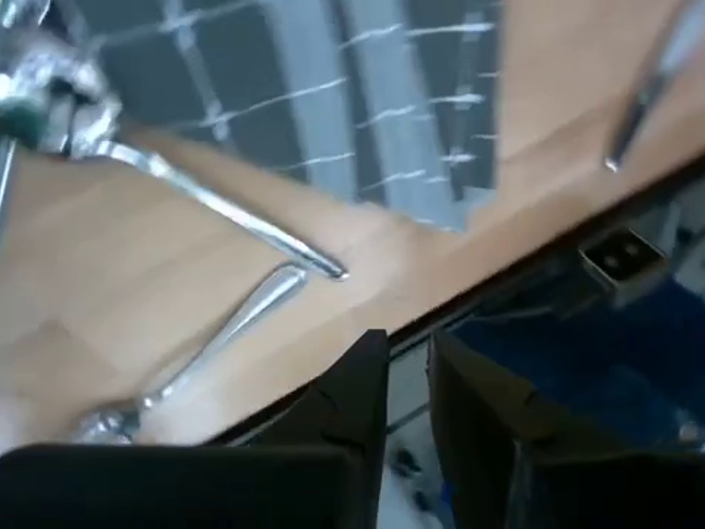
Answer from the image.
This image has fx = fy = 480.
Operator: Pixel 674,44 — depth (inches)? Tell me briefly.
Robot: In this image, the depth of pixel 674,44 is roughly 11.2 in.
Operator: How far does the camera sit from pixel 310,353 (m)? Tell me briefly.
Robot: The estimated depth of pixel 310,353 from the camera is 0.297 m.
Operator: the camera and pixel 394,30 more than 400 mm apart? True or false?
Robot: false
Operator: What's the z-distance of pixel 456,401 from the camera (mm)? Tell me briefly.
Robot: From the lens, pixel 456,401 is about 79 mm away.
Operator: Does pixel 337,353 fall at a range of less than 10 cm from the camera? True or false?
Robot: false
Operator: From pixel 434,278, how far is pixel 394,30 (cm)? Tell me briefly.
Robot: Going straight from pixel 434,278 to pixel 394,30 covers 16.4 cm.
